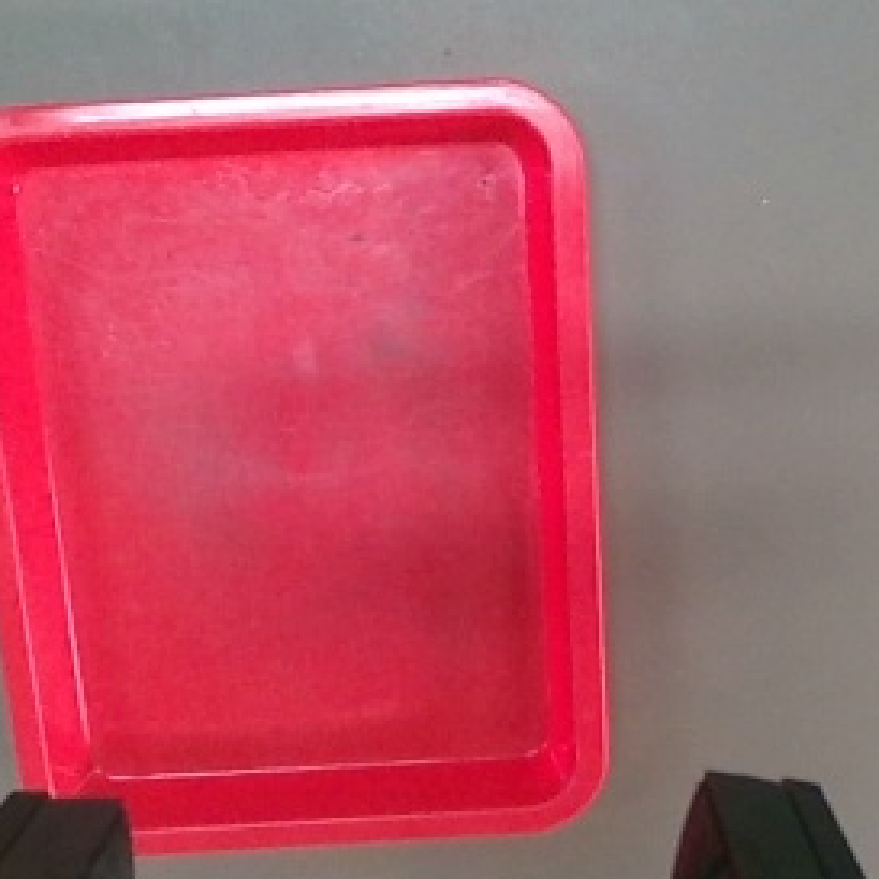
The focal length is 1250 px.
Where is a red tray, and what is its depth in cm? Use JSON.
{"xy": [275, 333], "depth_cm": 54.8}
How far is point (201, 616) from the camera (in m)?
0.57
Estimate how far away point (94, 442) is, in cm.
55.6
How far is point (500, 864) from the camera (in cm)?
60.6
